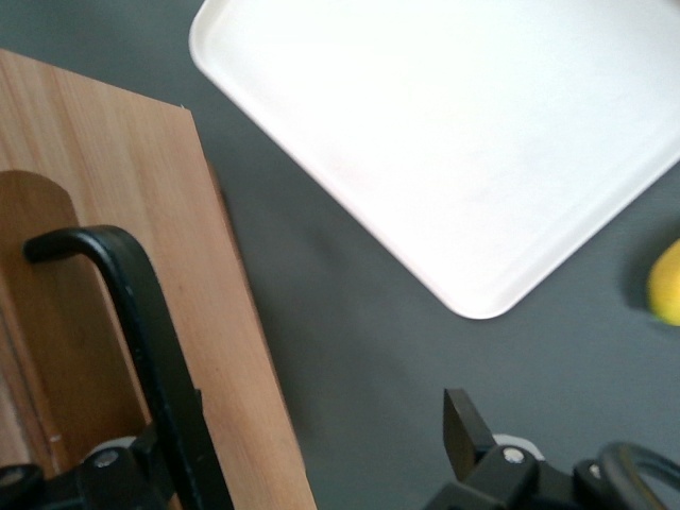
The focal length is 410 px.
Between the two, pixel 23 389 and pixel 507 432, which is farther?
pixel 507 432

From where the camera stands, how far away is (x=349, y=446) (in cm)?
40.3

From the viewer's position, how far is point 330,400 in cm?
40.1

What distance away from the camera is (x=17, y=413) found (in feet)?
0.359

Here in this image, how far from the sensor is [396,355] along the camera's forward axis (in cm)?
37.4

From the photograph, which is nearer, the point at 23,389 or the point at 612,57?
the point at 23,389

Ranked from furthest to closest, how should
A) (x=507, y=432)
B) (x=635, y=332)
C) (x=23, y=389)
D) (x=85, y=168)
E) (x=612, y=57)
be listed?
1. (x=507, y=432)
2. (x=635, y=332)
3. (x=612, y=57)
4. (x=85, y=168)
5. (x=23, y=389)

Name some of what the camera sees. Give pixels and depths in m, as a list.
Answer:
- handle (149, 340): 0.109 m

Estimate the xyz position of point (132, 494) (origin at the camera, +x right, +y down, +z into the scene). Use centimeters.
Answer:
(-4.4, 4.9, 8.3)

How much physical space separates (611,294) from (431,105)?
204mm

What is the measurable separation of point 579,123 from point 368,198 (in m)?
0.170

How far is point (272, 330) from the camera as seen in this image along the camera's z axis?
1.336 ft

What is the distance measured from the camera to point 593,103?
29.5 centimetres

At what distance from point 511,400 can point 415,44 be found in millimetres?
306

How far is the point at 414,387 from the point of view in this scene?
37.4 cm

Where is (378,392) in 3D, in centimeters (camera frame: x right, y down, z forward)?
(3.2, 12.9, 38.5)

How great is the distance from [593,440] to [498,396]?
0.080 metres

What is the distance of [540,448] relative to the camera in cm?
34.9
